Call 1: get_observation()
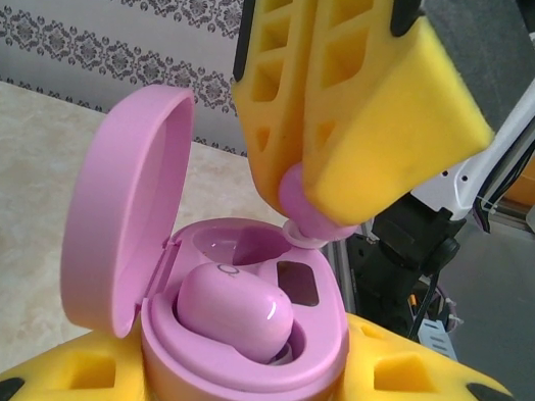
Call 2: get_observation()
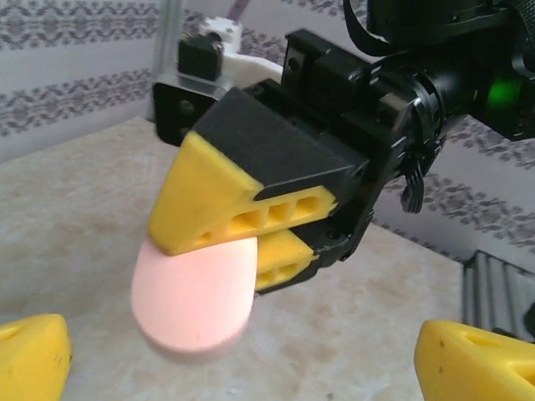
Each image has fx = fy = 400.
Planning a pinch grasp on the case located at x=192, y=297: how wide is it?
roughly 1.6 in

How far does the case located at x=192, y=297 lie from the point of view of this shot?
roughly 5.0 in

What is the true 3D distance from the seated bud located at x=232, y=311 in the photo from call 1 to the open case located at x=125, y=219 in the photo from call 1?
roughly 1.0 in

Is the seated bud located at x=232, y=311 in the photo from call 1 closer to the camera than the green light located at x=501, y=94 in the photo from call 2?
yes

